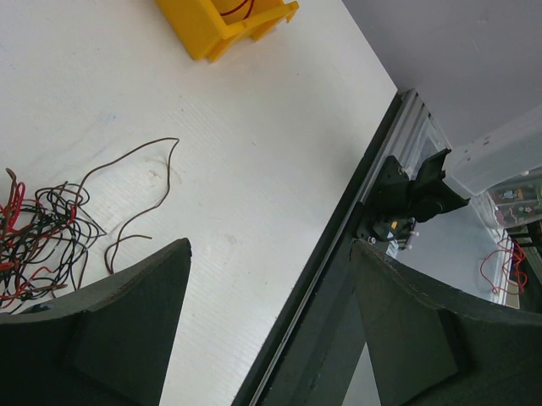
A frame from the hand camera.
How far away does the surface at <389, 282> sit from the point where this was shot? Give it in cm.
The depth is 10 centimetres.

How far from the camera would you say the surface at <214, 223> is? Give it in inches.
Around 15 inches.

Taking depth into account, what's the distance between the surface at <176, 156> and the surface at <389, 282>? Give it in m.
About 0.32 metres, straight-line.

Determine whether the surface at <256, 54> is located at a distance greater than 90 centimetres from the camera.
No.

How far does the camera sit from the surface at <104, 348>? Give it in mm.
Roughly 74 millimetres.

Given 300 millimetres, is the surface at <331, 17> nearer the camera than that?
No.

